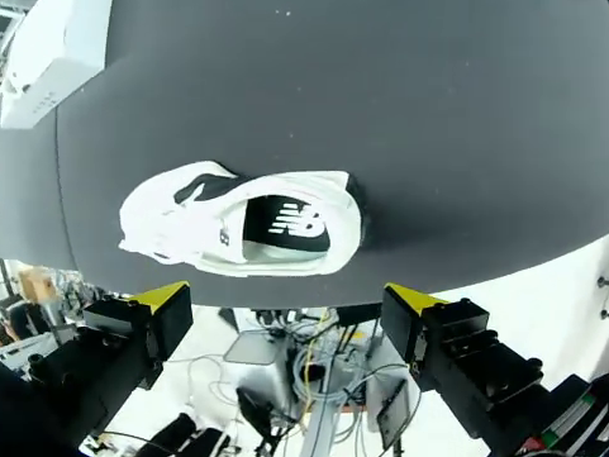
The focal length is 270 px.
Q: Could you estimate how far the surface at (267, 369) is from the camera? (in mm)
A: The range from the camera to the surface at (267, 369) is 907 millimeters.
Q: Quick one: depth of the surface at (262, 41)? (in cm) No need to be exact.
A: In this image, the depth of the surface at (262, 41) is roughly 25 centimeters.
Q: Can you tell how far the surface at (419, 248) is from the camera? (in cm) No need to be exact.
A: The surface at (419, 248) has a depth from the camera of 28 centimeters.
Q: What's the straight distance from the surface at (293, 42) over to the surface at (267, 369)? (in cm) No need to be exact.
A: The 3D distance between the surface at (293, 42) and the surface at (267, 369) comes to 100 centimeters.
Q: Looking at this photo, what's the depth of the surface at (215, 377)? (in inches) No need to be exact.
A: From the viewpoint of this photo, the surface at (215, 377) is 56 inches away.
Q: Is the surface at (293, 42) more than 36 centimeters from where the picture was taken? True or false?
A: false
